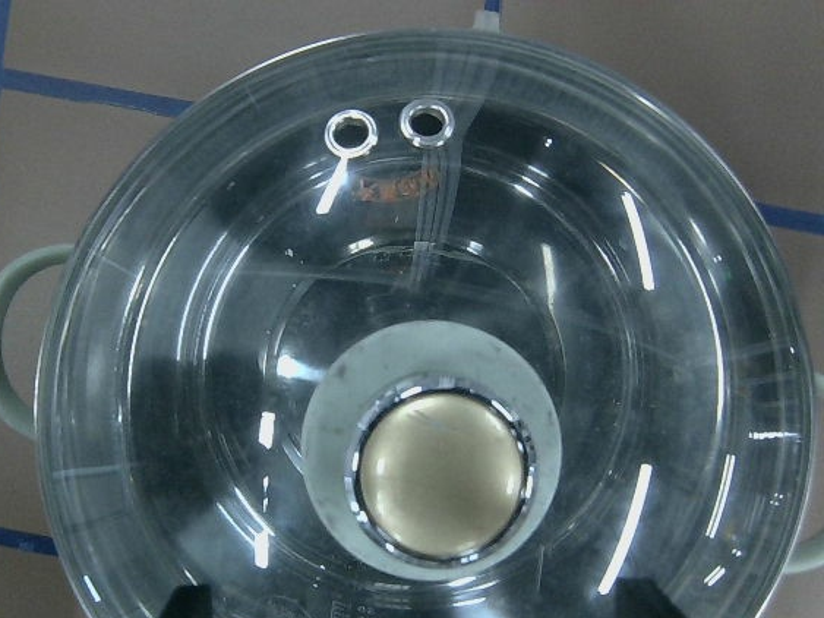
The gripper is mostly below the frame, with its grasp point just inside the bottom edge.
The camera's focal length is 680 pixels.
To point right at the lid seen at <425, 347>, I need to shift 0.5 centimetres to the right and 5.7 centimetres up.
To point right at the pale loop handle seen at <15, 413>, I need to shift 13.0 centimetres to the left and 3.0 centimetres up.
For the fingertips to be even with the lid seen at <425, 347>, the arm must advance 2.2 centimetres.
